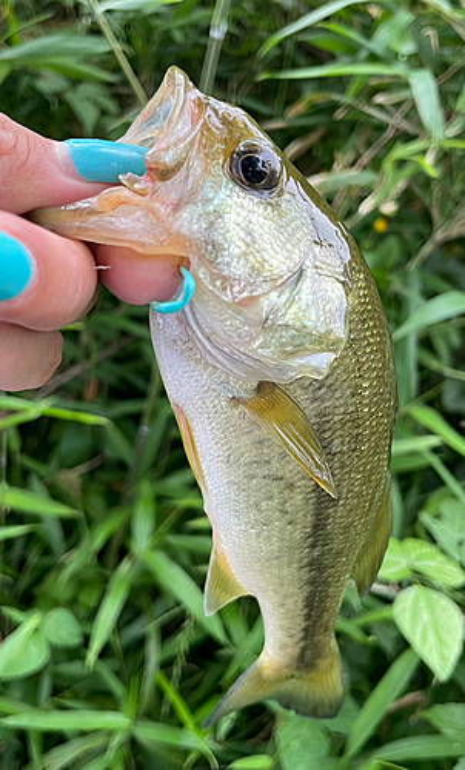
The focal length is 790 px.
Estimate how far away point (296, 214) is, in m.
0.206
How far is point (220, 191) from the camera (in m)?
0.193
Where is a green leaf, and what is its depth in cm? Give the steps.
Position in the image: (337, 71)
Endpoints: (259, 76), (407, 70)
Apparent size = sqrt((407 - 259)^2 + (76 - 70)^2) = 148 px
Real size ≈ 5.5 cm
Depth = focal length * real size / apparent size = 790 * 5.5 / 148 = 29.4 cm
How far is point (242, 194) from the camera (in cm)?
19.6
